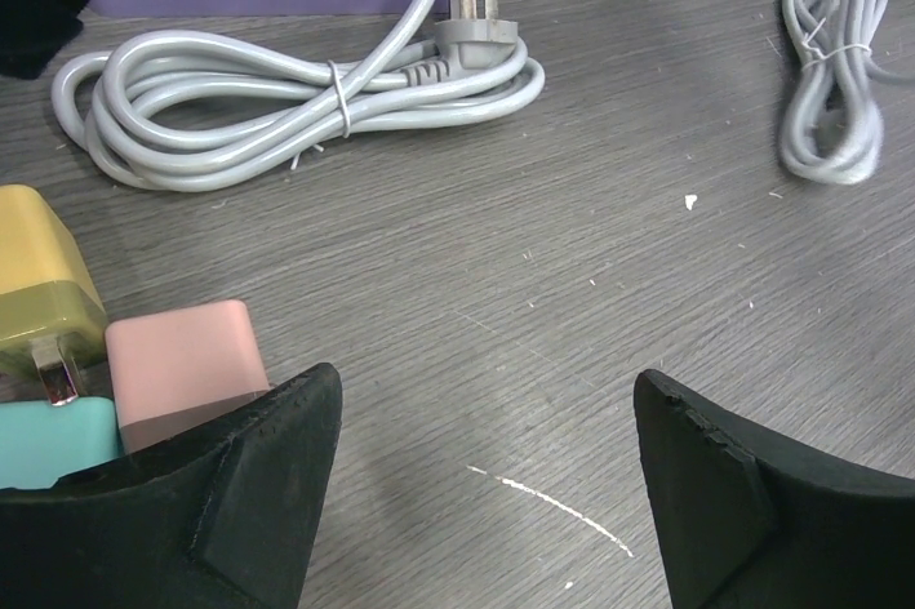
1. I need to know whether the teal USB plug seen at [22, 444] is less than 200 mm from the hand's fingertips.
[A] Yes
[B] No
A
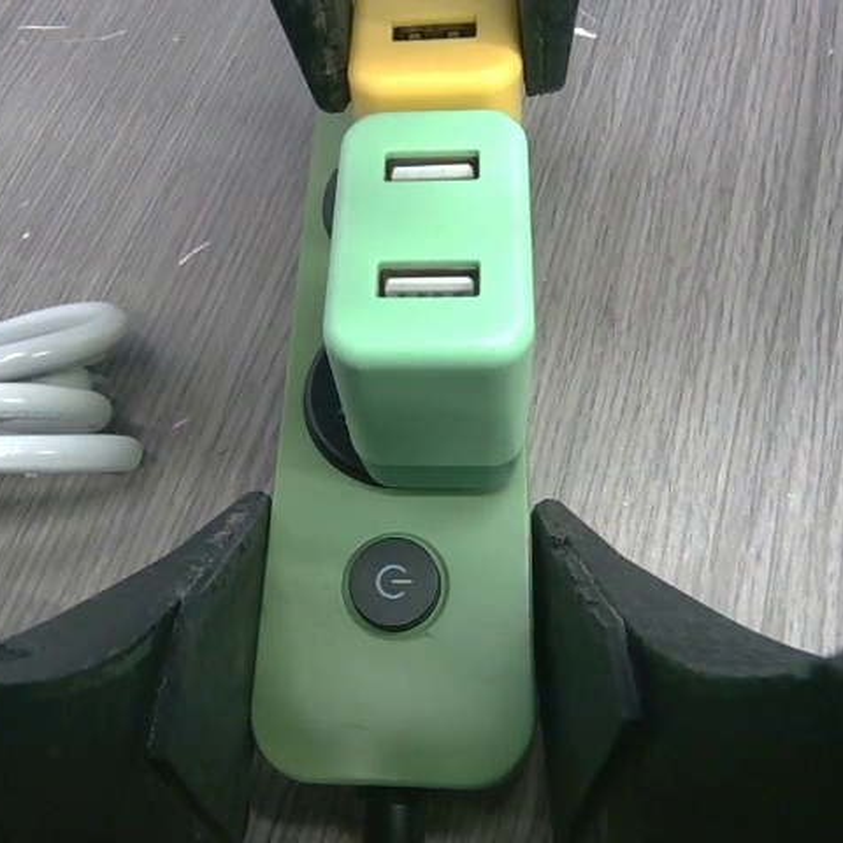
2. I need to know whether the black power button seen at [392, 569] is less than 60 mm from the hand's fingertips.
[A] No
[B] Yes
B
